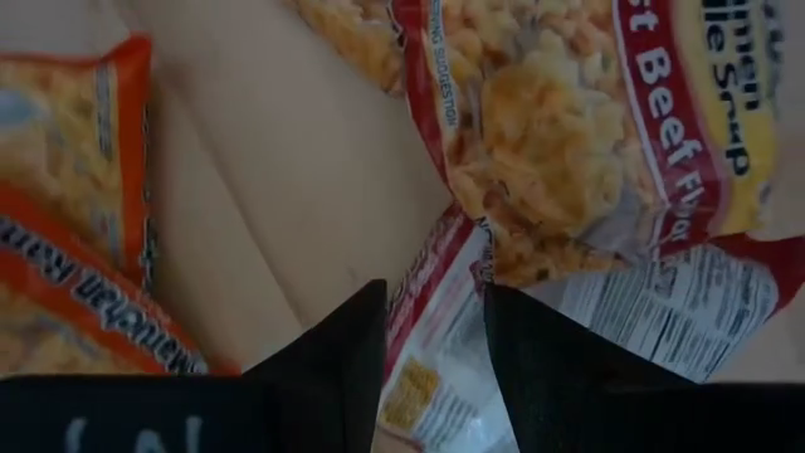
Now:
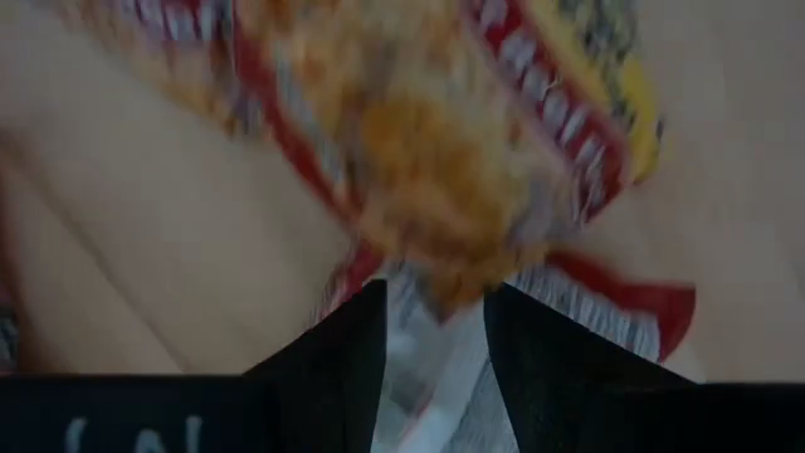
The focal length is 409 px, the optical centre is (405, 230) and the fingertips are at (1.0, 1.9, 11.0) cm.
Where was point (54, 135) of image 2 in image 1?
[217, 73]
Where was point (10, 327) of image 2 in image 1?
[153, 249]
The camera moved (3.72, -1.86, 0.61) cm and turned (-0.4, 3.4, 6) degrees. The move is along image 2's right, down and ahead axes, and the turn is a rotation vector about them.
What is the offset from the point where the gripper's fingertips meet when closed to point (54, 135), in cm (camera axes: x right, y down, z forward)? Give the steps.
Match in image 1: (217, 73)
Lens distortion: small
Without the rotation = (217, 73) rotated by (0.4, -3.4, -6) degrees = (170, 87)
Parallax in x = 170 - 54 = 116 px
Pixels from centre = 170 - 405 = -235 px
Depth = (focal length * move right - pixels from centre * move ahead) / parallax = (409 * 3.72 - (-235) * 0.61) / 116 = (1521.48 - (-143.35)) / 116 = 1664.83 / 116 = 14.4 cm
Right of the camera: about -12.6 cm
Down from the camera: about -3.4 cm
Offset = (right, down, depth) - fingertips = (-12.6, -3.4, 14.4) - (1.0, 1.9, 11.0) = (-13.6, -5.3, 3.4) cm
Between the fingers? no
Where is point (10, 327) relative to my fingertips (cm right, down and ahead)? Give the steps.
Match in image 1: (153, 249)
Lens distortion: small
Without the rotation = (153, 249) rotated by (0.4, -3.4, -6) degrees = (122, 275)
Parallax in x = 122 - 10 = 112 px
Pixels from centre = 122 - 405 = -283 px
Depth = (focal length * move right - pixels from centre * move ahead) / parallax = (409 * 3.72 - (-283) * 0.61) / 112 = (1521.48 - (-172.63)) / 112 = 1694.11 / 112 = 15.1 cm
Right of the camera: about -14.8 cm
Down from the camera: about 3.7 cm
Offset = (right, down, depth) - fingertips = (-14.8, 3.7, 15.1) - (1.0, 1.9, 11.0) = (-15.8, 1.8, 4.1) cm
Between the fingers? no
